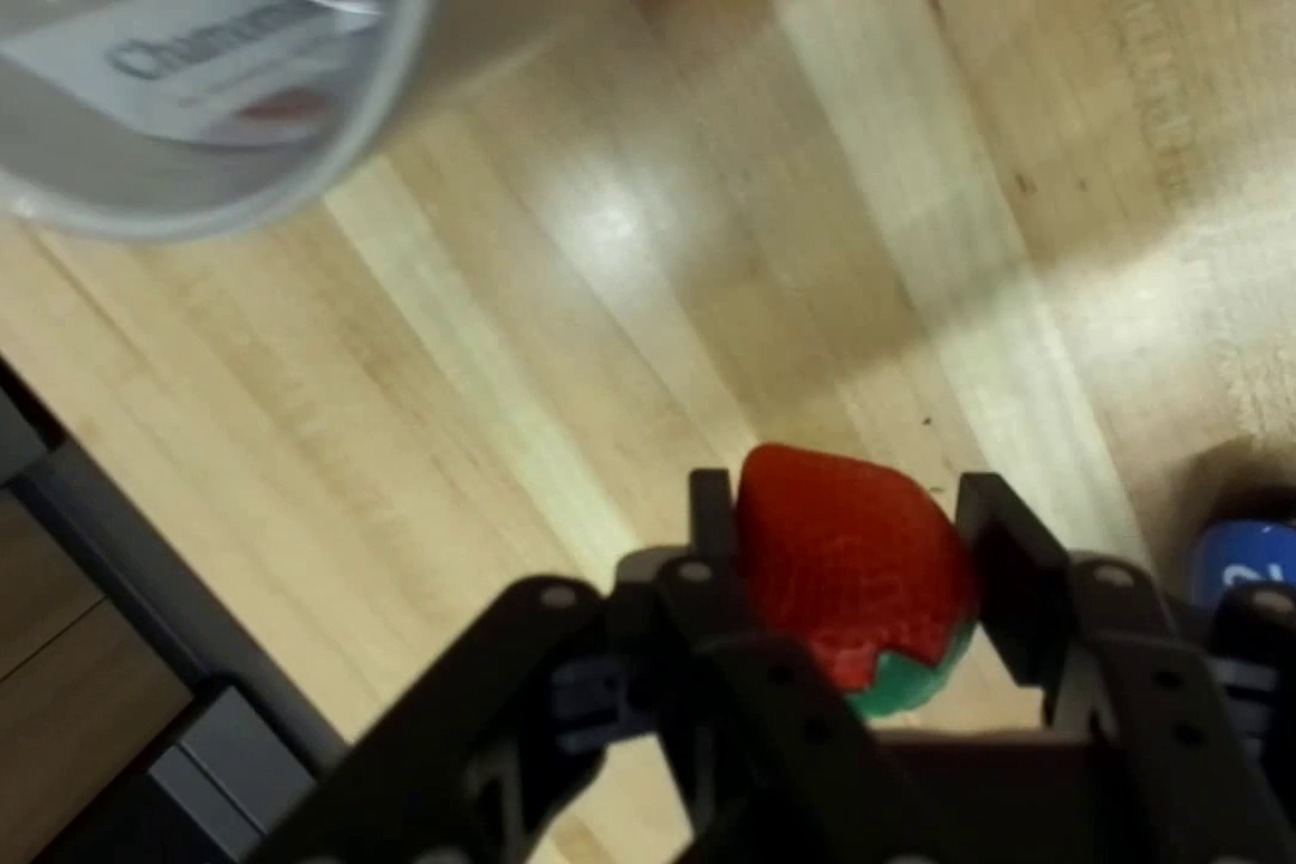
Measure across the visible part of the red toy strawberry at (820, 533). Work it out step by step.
Actual size ~ 5.1 cm
Edges: (744, 462), (949, 653)
Size in the image = sqrt((949 - 744)**2 + (653 - 462)**2) = 280 px
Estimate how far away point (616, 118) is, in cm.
20.2
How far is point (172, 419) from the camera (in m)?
0.308
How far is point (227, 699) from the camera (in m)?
2.510
